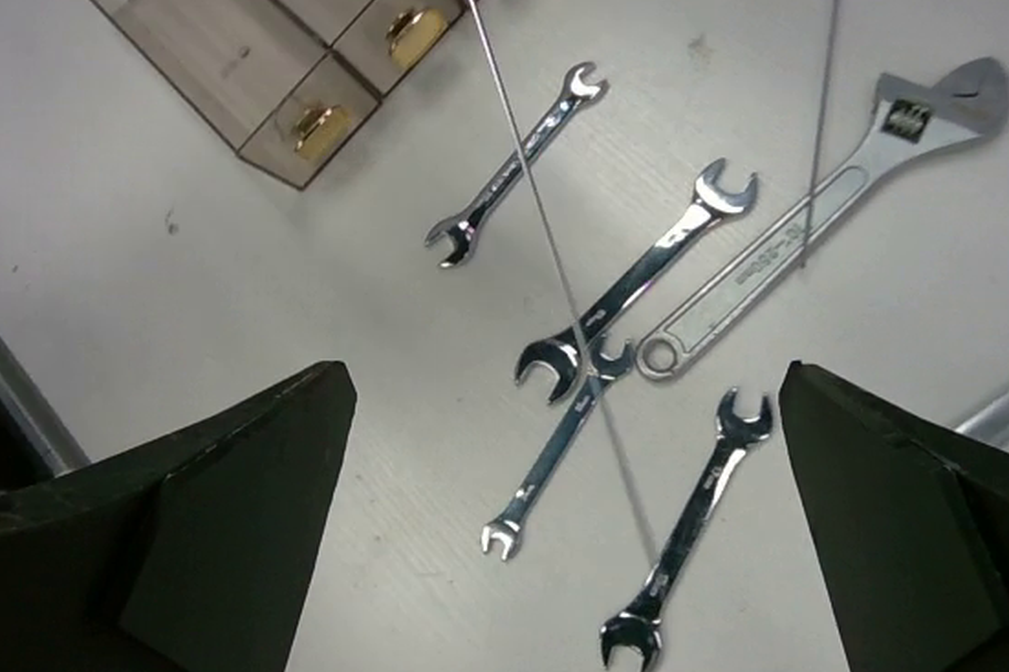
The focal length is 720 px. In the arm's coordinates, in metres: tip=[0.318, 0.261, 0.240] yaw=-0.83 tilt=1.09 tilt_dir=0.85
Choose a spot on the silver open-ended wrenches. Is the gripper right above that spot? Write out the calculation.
Silver open-ended wrenches: at (634, 281)
Going straight down, the gripper lands at: (664, 416)
Error right in the picture ≈ -0.013 m
Error up in the picture ≈ 0.073 m
Picture right, in the arm's axes = (cos(yaw), sin(yaw)) = (cos(-0.83), sin(-0.83)) = (0.675, -0.738)
Picture up, in the arm's axes = (-sin(yaw), cos(yaw)) = (0.738, 0.675)
Move = error right × picture right + error up × picture up = -0.013 × (0.675, -0.738) + 0.073 × (0.738, 0.675) = (0.045, 0.059) m
New position = tip + move = (0.318, 0.261) + (0.045, 0.059) = (0.363, 0.320) m
Distance to move = √(0.045² + 0.059²) = 0.074 m
Lined up (within 0.02 m)? 0.074 ≥ 0.02, so no
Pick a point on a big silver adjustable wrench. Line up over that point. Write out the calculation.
Big silver adjustable wrench: at (845, 189)
Going straight down, the gripper lands at: (664, 416)
Error right in the picture ≈ 0.100 m
Error up in the picture ≈ 0.116 m
Picture right, in the arm's axes = (cos(yaw), sin(yaw)) = (cos(-0.83), sin(-0.83)) = (0.675, -0.738)
Picture up, in the arm's axes = (-sin(yaw), cos(yaw)) = (0.738, 0.675)
Move = error right × picture right + error up × picture up = 0.100 × (0.675, -0.738) + 0.116 × (0.738, 0.675) = (0.153, 0.005) m
New position = tip + move = (0.318, 0.261) + (0.153, 0.005) = (0.471, 0.266) m
Distance to move = √(0.153² + 0.005²) = 0.153 m
Lined up already (within 0.02 m)? 0.153 ≥ 0.02, so no
